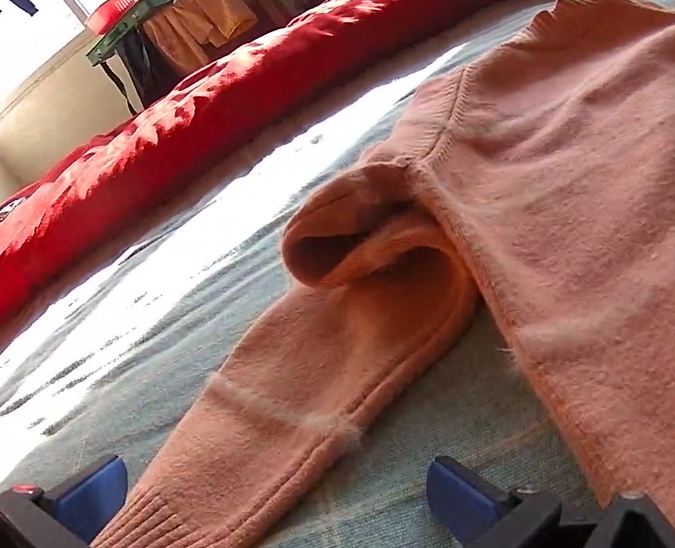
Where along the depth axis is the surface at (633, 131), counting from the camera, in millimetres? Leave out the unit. 221
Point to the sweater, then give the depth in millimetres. (639, 201), 182 mm
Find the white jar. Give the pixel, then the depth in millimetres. not in frame
